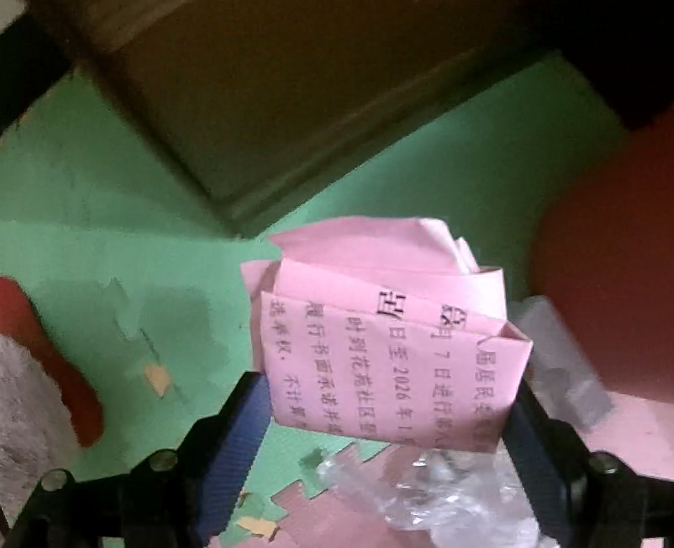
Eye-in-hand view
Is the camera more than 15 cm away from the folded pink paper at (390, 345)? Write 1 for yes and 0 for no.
0
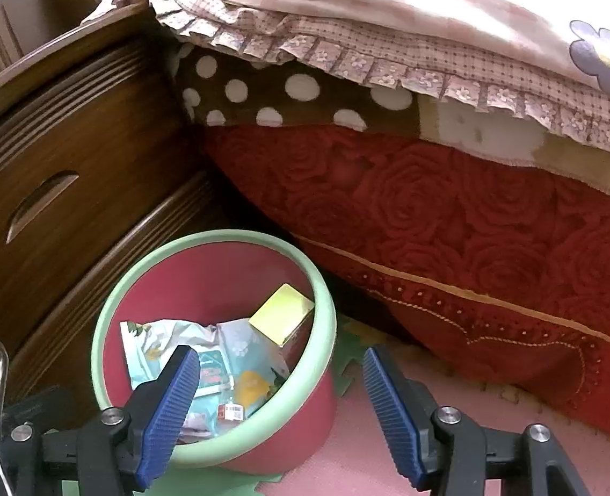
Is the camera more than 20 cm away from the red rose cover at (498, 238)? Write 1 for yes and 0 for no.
1
